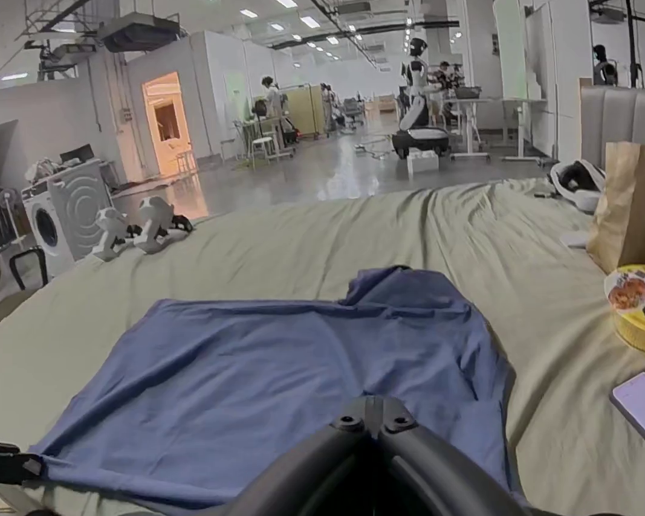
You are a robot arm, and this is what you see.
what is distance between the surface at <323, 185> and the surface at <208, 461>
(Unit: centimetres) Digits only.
357.2
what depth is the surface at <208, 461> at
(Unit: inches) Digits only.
13.6
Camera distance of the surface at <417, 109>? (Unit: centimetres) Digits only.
397.7
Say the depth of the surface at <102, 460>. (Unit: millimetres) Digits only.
347
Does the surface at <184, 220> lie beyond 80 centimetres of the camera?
Yep
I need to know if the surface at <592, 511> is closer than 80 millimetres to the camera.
Nope
